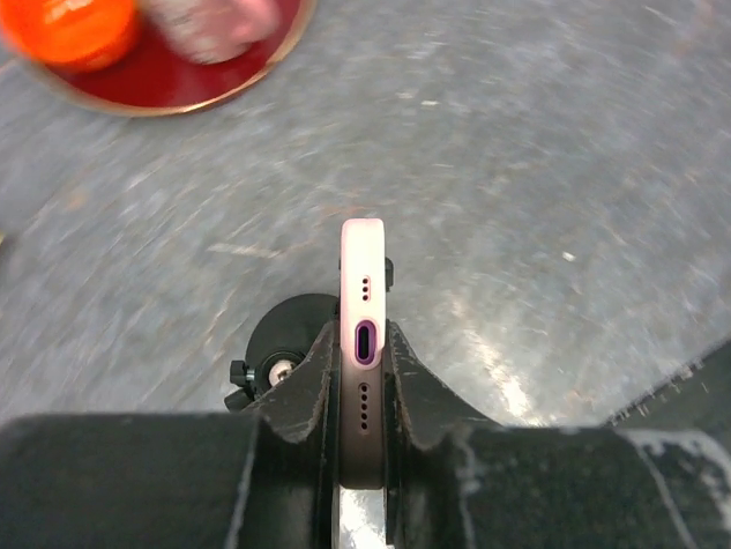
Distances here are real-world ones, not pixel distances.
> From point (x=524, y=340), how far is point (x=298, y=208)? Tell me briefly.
About 9.8 in apart.
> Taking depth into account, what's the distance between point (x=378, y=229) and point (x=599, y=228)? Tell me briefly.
Looks like 15.3 in.
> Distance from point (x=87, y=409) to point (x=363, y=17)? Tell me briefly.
I'd say 18.0 in.
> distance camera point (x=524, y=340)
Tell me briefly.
I'd estimate 16.8 in.
